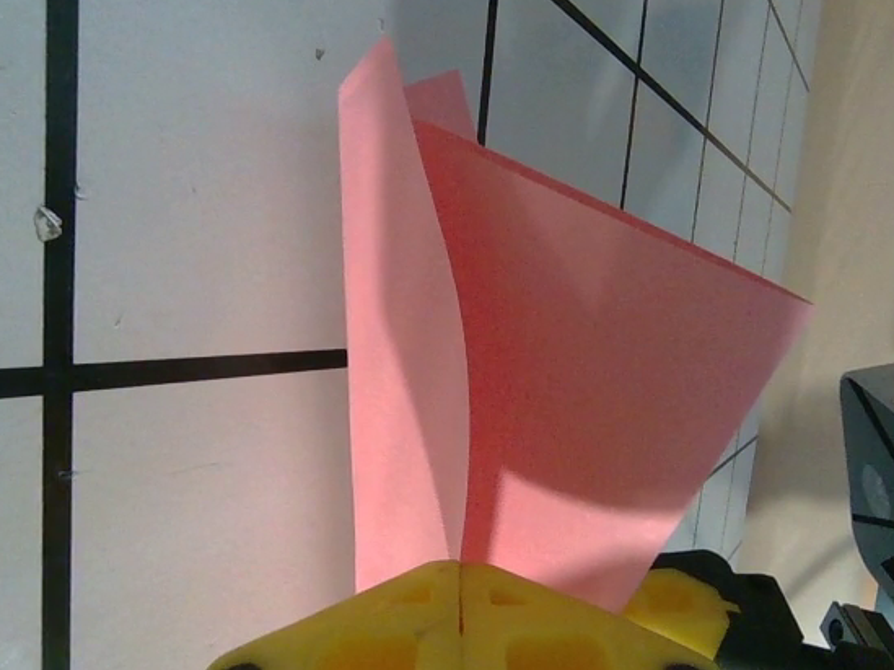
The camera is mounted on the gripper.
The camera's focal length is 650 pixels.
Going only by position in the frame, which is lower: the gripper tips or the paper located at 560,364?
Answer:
the gripper tips
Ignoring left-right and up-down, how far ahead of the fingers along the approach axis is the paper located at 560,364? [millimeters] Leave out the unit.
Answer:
38
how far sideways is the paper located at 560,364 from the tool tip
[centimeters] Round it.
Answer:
2 right
